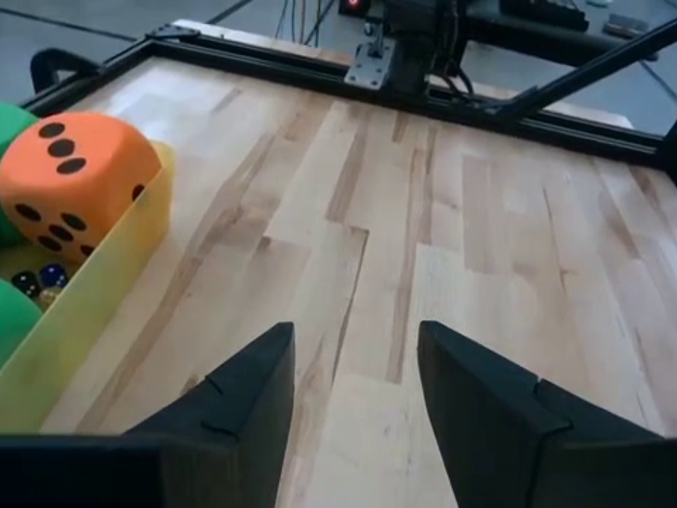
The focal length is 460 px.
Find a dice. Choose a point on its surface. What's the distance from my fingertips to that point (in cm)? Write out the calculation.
Where the fingertips would meet: at (361, 338), depth ≈ 11.0 cm
Dice: at (81, 164), depth ≈ 28.6 cm
Ahead = object depth - fingertip depth = 28.6 - 11.0 = 17.6 cm
Right of the fingertips ≈ -16.0 cm
Down from the fingertips ≈ -7.8 cm
Total distance = sqrt(ahead^2 + right^2 + down^2) = sqrt(17.6^2 + (-16.0)^2 + (-7.8)^2) = 25.0 cm
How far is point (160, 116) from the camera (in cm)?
52.3
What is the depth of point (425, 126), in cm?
59.9
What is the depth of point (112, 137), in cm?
30.5
